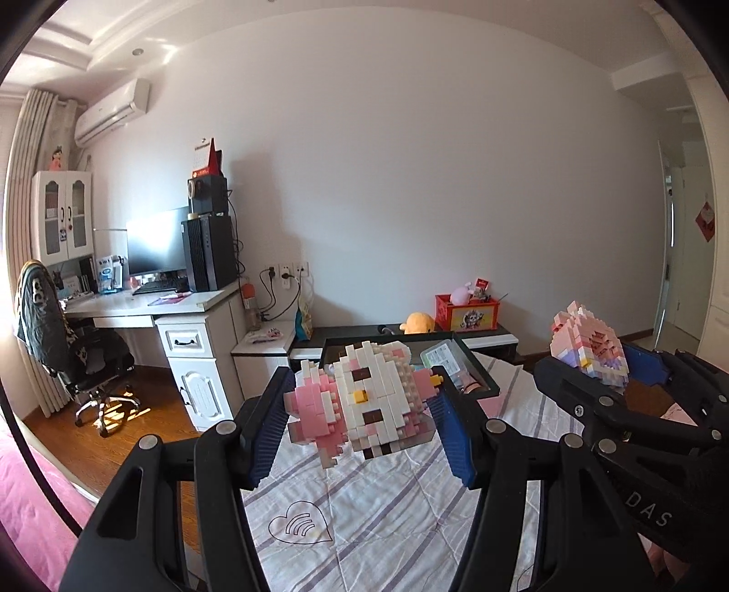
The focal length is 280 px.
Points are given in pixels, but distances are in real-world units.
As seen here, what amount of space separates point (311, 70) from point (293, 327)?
5.093ft

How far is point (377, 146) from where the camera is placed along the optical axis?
1.400m

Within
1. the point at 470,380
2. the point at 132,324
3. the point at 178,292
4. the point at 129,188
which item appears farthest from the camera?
the point at 129,188

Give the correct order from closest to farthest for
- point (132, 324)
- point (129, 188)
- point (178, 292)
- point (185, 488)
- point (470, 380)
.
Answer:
point (470, 380) → point (185, 488) → point (132, 324) → point (178, 292) → point (129, 188)

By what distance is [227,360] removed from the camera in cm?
121.8

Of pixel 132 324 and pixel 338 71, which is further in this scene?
pixel 338 71

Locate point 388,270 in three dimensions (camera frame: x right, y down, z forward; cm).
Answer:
(17.0, -16.3, 156.8)

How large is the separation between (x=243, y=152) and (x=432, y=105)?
1142 mm

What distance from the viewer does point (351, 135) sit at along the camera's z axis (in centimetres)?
138.1

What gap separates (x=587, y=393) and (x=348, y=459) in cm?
31.5

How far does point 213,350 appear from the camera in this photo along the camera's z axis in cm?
110.6

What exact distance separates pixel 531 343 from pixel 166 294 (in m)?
2.313

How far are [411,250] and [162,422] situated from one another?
1798 millimetres

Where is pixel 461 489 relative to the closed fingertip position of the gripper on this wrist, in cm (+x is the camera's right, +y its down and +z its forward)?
(12.2, 18.7, 12.7)

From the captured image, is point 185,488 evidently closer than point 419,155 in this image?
Yes

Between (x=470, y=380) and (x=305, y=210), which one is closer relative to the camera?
(x=470, y=380)

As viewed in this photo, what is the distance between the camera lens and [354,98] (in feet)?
4.333

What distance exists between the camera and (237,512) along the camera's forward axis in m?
0.044

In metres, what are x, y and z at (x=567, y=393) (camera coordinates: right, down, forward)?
(0.092, 0.041, 0.093)

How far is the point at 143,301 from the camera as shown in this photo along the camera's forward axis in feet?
3.868

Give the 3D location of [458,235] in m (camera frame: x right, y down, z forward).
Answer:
(0.580, -0.374, 1.528)

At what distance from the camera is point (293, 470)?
0.993ft

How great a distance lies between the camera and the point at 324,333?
1.535 metres

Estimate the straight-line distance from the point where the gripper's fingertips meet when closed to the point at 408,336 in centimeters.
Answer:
46.5

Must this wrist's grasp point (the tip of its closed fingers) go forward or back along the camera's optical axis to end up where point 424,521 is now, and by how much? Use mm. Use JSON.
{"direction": "forward", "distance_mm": 91}

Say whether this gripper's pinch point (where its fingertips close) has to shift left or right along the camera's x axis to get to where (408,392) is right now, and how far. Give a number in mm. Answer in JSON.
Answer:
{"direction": "right", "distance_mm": 17}

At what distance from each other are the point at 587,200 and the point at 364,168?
1662mm
